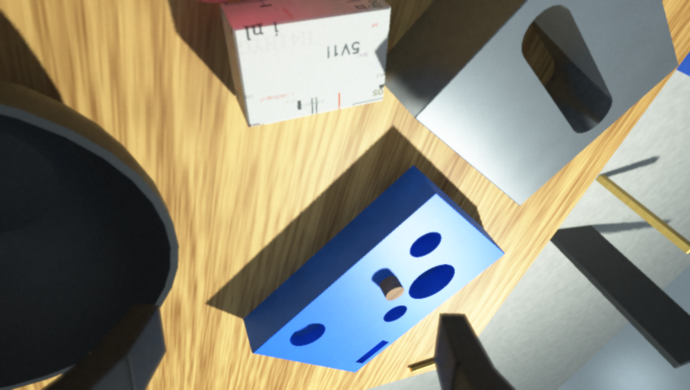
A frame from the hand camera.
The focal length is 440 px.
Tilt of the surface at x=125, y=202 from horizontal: 49 degrees
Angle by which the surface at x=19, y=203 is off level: 0 degrees
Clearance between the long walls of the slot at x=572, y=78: 2.5 centimeters
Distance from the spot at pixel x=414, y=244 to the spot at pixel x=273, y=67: 17.9 centimeters
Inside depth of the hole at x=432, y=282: 1.7 centimeters
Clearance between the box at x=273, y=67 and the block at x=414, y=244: 8.0 centimeters
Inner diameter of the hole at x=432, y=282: 3.9 centimeters
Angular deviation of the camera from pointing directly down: 48 degrees
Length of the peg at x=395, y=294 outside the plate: 1.0 centimeters
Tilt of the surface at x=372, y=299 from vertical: 90 degrees
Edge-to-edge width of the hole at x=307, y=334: 2.6 centimeters
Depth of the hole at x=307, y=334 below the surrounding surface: 0.8 centimeters
